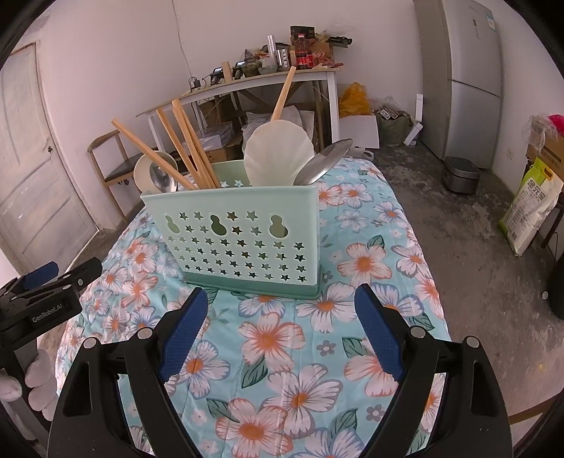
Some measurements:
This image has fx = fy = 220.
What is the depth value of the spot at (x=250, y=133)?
51.8in.

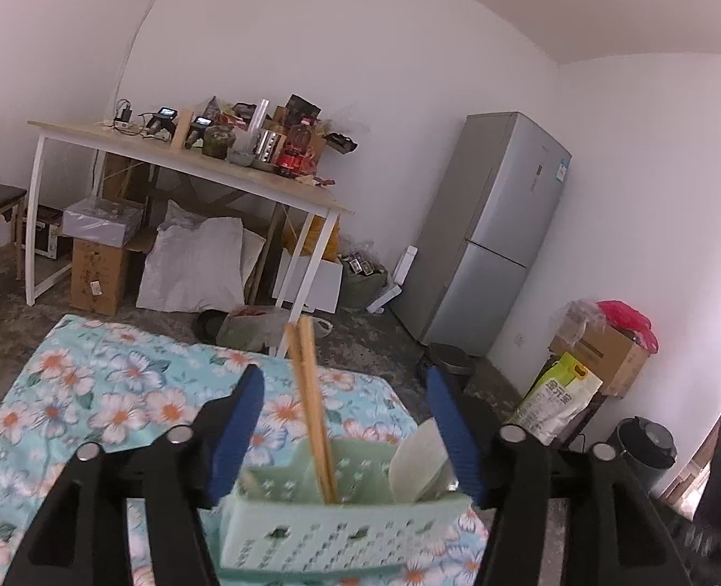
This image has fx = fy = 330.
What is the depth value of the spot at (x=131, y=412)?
10.6in.

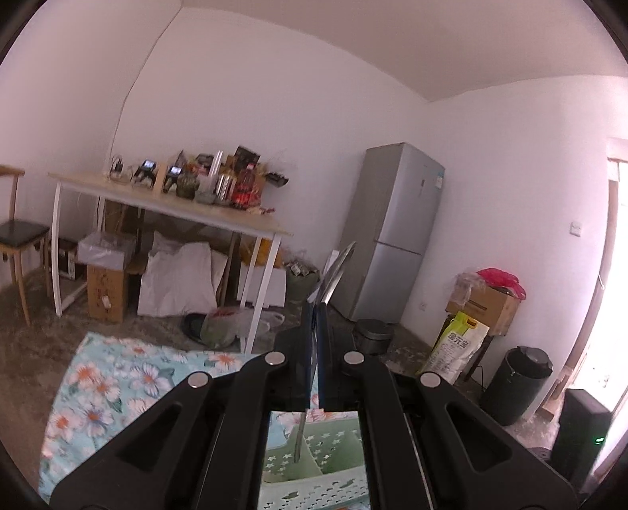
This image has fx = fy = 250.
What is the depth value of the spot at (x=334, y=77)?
80.9in.

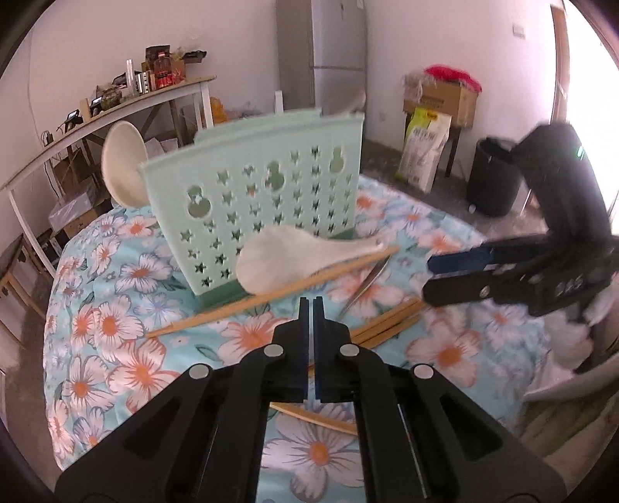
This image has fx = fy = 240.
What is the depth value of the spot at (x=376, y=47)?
59.6in.

